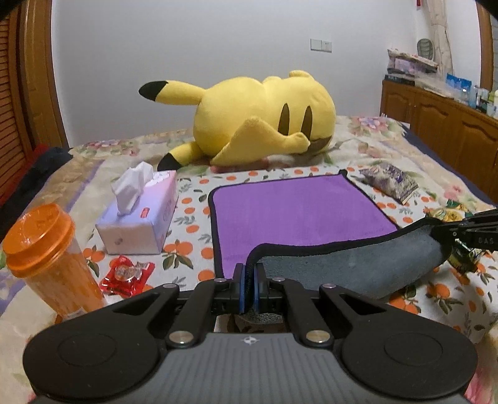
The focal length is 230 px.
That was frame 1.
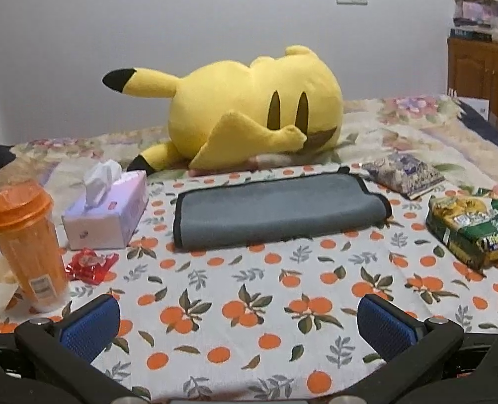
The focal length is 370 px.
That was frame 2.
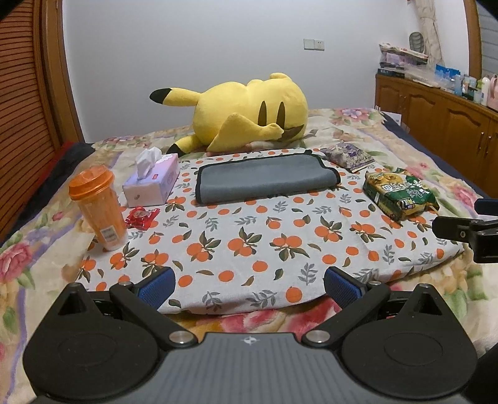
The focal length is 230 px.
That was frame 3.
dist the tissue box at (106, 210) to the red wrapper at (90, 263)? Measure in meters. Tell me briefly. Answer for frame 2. Around 0.075 metres.
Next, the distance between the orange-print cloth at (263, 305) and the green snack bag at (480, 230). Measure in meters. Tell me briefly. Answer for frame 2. I get 0.281 metres.
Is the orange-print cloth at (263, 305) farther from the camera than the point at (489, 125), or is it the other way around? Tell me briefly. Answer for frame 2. Probably the point at (489, 125).
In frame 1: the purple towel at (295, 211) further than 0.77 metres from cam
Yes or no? no
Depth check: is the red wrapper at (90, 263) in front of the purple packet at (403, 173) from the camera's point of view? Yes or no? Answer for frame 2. yes
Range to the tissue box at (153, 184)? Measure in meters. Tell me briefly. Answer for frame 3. I'd say 0.427 metres.
